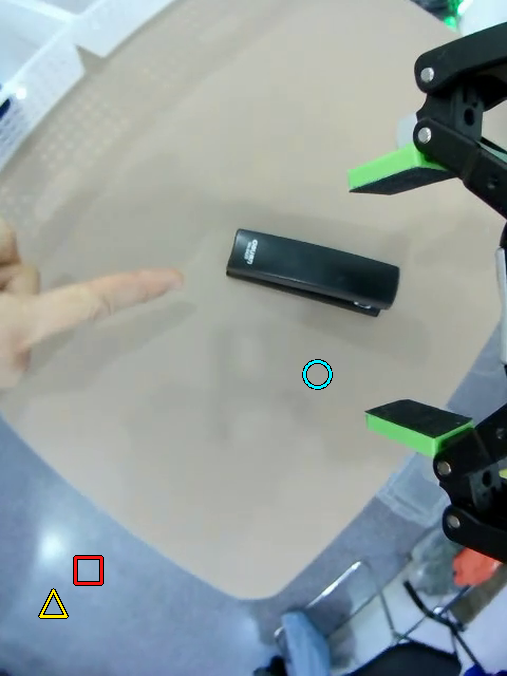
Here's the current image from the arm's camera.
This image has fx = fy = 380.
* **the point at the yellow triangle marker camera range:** 121.3 cm
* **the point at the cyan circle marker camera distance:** 28.8 cm
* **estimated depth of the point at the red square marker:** 121.5 cm
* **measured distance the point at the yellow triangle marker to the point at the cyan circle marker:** 175.1 cm
